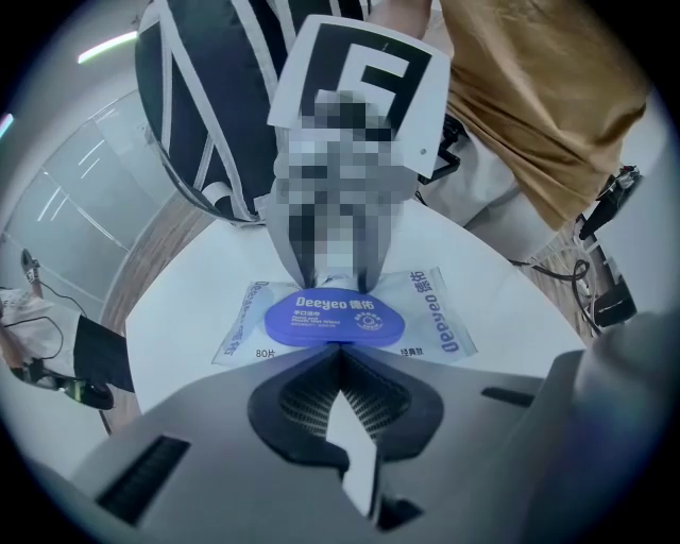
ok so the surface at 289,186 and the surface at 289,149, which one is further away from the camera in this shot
the surface at 289,186
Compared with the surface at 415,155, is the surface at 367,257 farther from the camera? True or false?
true
